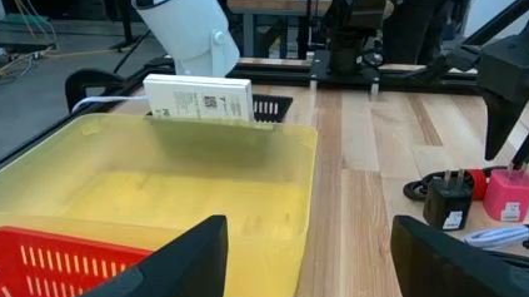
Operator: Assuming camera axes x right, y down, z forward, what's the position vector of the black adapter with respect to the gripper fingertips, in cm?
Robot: (14.1, 0.9, 24.3)
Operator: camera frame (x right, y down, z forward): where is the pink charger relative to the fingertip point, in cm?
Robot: (20.9, 0.0, 26.2)
